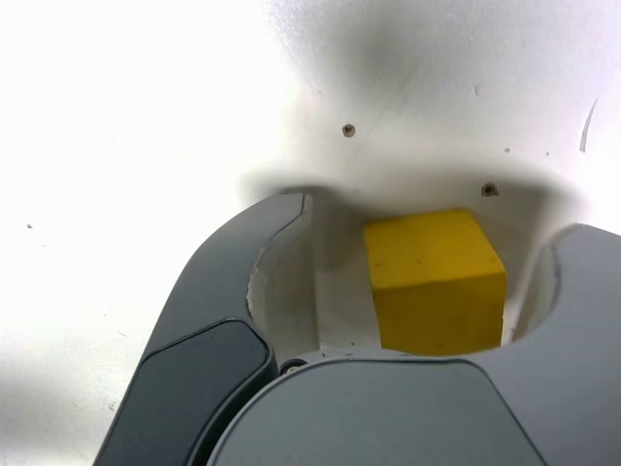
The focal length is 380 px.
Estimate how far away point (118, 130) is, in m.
0.130
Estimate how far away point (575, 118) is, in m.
0.117
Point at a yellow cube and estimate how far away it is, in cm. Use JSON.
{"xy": [439, 279], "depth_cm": 10.6}
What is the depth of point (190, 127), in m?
0.127
